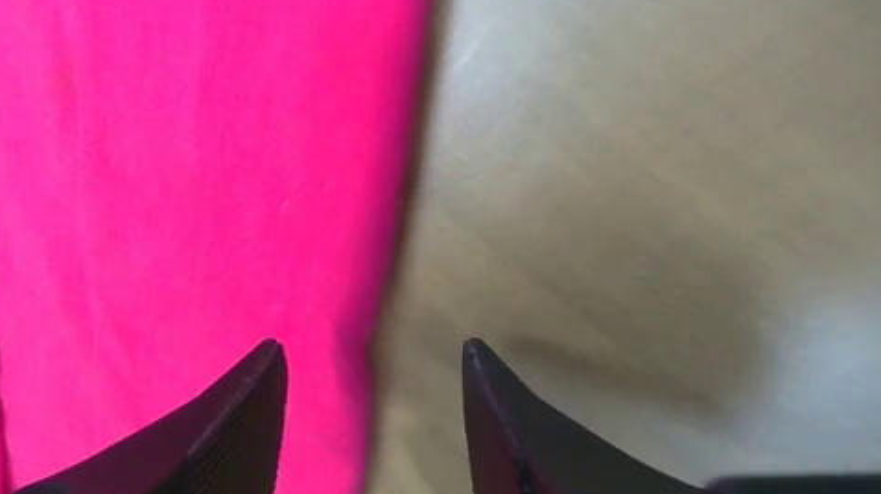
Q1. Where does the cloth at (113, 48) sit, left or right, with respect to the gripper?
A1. Left

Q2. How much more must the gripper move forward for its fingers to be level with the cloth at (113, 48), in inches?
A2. Roughly 2.8 in

